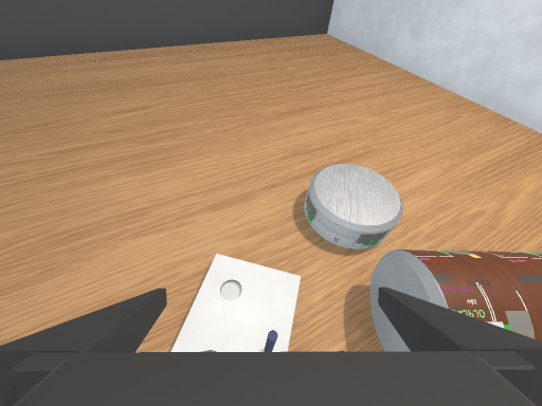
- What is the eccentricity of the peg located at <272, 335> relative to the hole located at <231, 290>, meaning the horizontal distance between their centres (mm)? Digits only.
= 46
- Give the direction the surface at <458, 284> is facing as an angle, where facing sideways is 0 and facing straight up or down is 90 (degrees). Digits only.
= 87
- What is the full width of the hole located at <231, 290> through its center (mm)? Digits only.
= 16
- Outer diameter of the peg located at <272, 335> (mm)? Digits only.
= 5
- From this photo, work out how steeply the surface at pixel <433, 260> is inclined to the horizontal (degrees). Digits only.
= 29
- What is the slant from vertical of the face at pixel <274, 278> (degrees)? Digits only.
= 90
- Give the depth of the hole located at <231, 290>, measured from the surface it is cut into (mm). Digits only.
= 4
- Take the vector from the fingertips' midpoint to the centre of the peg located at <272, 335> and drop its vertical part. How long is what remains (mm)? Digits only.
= 14
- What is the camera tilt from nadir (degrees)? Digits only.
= 41
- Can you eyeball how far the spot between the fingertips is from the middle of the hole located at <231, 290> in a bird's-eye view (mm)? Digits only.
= 35
